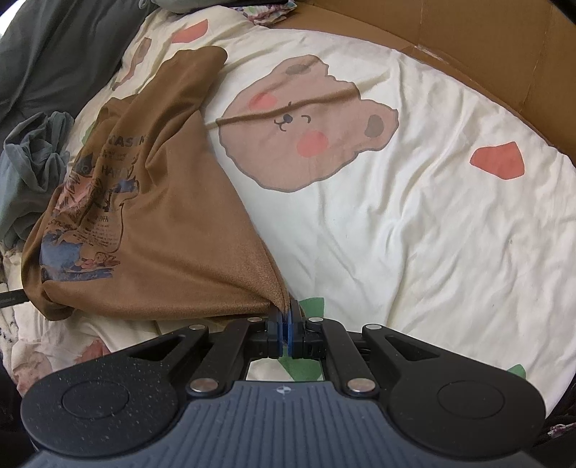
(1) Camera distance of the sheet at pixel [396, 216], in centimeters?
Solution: Close to 24.5 centimeters.
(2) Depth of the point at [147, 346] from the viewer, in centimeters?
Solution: Roughly 7.2 centimeters from the viewpoint.
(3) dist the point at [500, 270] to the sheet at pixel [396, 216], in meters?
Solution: Roughly 0.123 meters in a straight line.
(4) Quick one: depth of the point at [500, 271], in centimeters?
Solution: It's roughly 19.8 centimeters from the lens.
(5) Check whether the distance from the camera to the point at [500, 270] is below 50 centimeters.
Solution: yes
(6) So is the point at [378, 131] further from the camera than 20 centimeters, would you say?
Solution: yes
